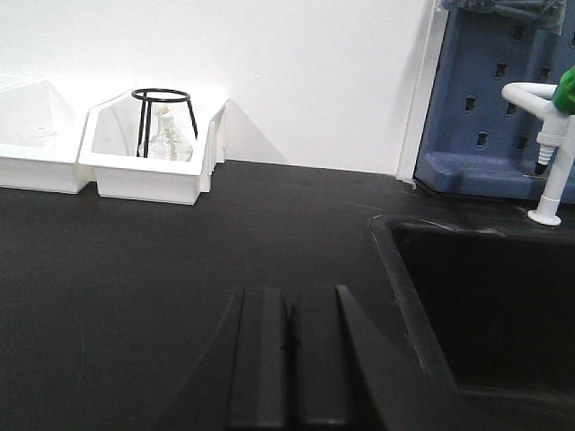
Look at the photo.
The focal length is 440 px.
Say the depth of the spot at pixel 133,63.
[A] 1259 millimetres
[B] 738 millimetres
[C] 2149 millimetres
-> B
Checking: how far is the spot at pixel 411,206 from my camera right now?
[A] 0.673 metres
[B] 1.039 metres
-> A
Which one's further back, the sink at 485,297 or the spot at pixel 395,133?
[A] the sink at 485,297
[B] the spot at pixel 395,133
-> B
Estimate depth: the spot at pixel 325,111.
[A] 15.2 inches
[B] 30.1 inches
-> B
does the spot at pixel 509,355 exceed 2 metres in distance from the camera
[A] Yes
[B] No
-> B
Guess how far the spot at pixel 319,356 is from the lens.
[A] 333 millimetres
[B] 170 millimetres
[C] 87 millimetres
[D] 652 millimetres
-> C
